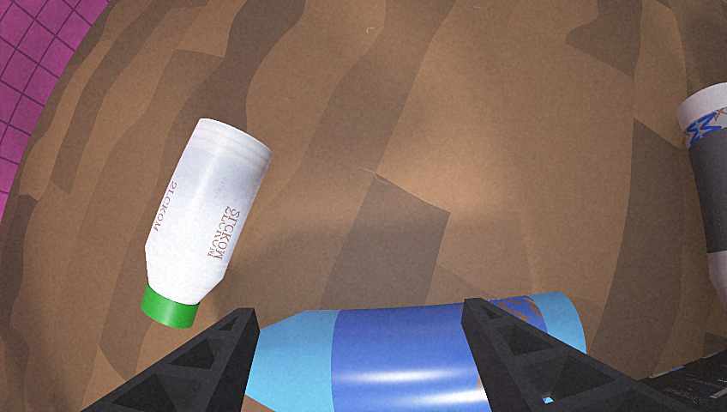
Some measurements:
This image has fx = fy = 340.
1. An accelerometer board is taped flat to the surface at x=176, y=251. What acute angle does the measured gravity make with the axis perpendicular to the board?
22 deg
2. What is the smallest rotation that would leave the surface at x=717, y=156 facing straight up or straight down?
72 deg
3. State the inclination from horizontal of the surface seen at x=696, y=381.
90 deg
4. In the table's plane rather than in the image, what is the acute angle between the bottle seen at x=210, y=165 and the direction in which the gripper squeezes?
66 deg
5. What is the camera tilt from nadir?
14 deg
